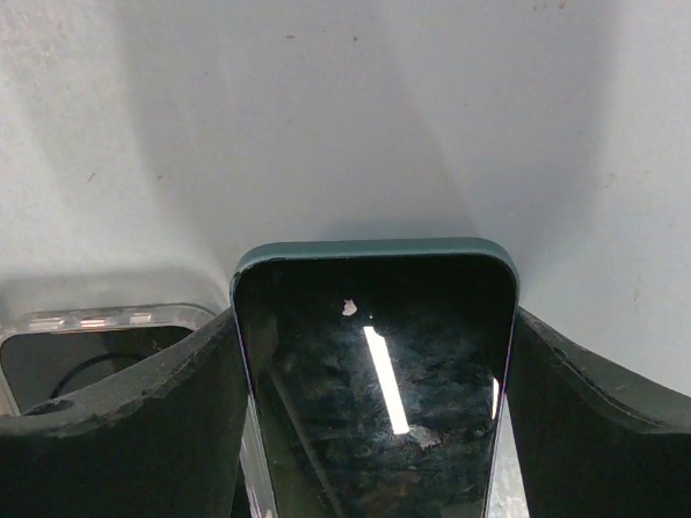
- viewer distance to point (52, 283): 159 mm
- viewer distance to point (423, 338): 133 mm
- estimated 3D distance, point (279, 329) to point (215, 218): 38 mm
- range to point (279, 329): 135 mm
- point (489, 221) depth from viewpoint: 138 mm
- depth to point (215, 218): 146 mm
- camera depth of point (511, 389): 133 mm
